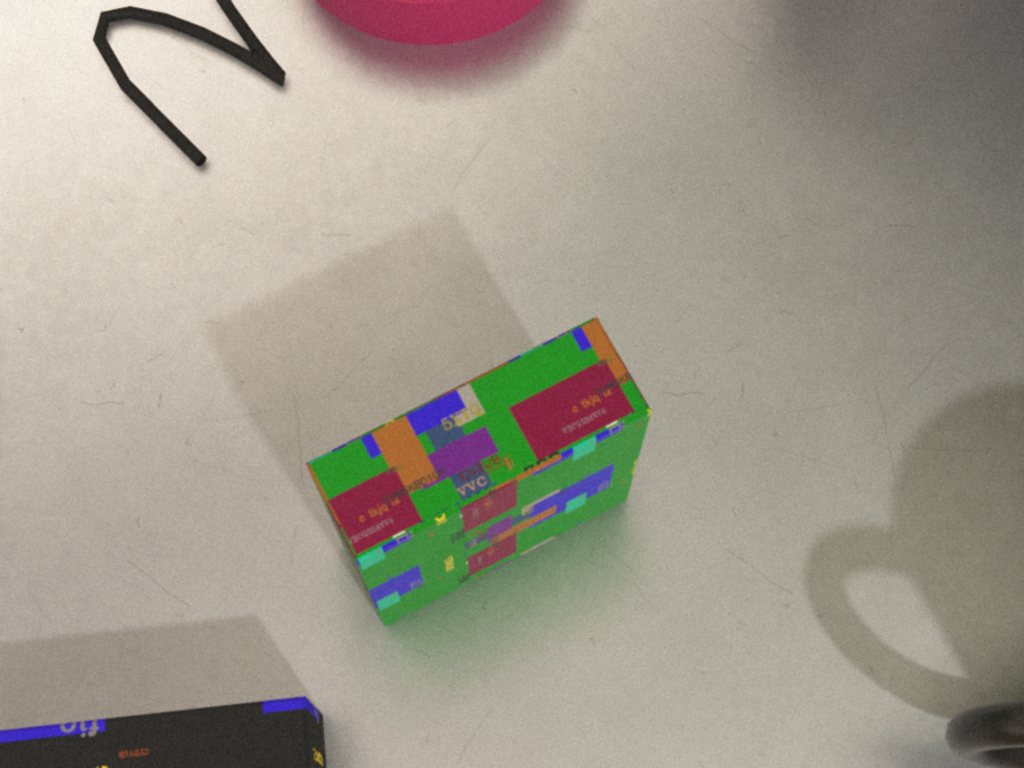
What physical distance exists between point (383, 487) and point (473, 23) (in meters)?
0.178

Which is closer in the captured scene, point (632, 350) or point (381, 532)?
point (381, 532)

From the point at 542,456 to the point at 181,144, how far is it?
17.6 cm

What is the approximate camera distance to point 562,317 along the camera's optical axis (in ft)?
1.562

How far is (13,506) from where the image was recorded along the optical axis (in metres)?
0.460

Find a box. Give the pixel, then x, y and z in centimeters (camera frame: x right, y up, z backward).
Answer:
(485, 470), at (-0.6, -1.9, -37.3)

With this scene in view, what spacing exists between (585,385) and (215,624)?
5.33 inches

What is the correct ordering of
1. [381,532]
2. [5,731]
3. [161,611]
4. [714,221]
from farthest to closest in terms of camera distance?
[714,221], [161,611], [5,731], [381,532]

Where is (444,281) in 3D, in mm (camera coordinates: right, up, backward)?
(-19, 29, -479)

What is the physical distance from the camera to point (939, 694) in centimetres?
44.5

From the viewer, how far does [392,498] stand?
0.371 meters

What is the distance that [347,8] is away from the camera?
1.620 feet

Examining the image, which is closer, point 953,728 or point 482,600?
point 953,728

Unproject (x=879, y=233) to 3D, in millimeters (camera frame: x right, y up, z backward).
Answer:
(106, 43, -484)

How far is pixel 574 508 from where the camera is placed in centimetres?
43.4

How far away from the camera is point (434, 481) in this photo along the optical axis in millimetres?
372

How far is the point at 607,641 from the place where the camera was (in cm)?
44.9

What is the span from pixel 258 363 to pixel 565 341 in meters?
0.123
